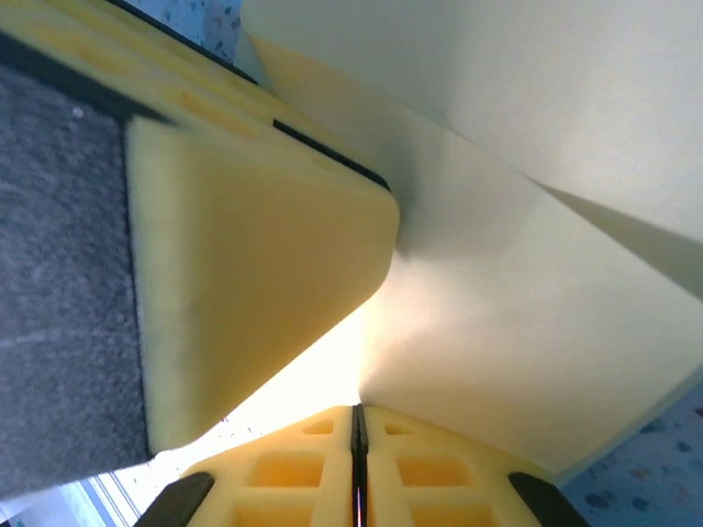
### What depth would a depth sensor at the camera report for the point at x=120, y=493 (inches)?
approx. 8.9 inches

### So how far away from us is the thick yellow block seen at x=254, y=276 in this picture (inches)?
approx. 1.7 inches

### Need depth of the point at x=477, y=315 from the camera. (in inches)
approx. 2.8 inches

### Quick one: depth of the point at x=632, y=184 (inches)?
approx. 2.1 inches

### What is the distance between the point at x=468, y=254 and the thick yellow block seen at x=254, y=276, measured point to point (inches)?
approx. 1.5 inches

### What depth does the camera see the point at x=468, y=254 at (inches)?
approx. 2.7 inches

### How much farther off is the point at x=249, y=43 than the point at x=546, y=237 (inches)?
approx. 0.9 inches

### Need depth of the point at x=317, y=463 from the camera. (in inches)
approx. 2.7 inches

